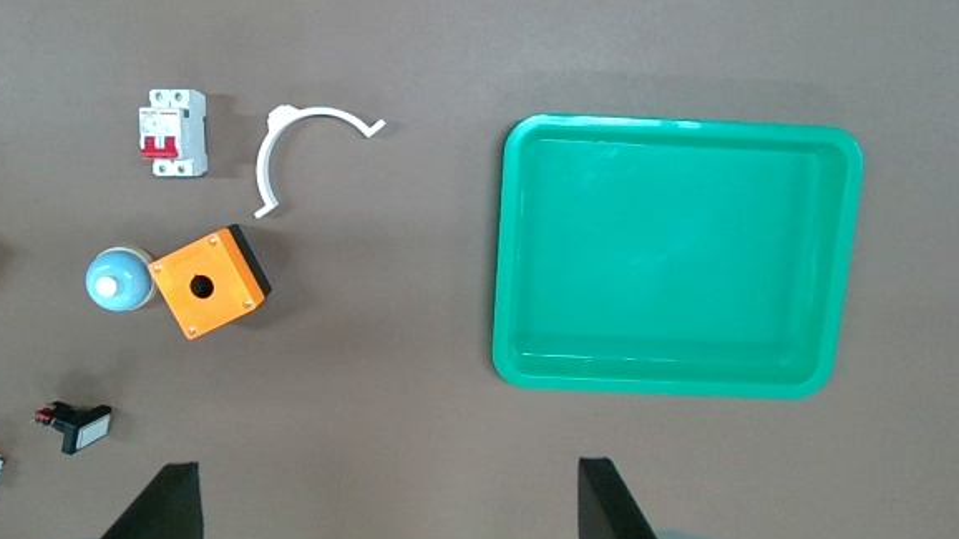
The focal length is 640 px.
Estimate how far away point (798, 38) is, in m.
0.590
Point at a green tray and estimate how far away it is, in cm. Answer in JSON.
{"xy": [672, 251], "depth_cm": 62.6}
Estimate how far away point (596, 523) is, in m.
0.133
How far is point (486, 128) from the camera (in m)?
0.609
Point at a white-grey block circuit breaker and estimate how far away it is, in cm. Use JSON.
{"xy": [175, 118], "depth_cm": 55.5}
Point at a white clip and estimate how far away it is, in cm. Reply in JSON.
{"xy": [282, 115], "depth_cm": 59.7}
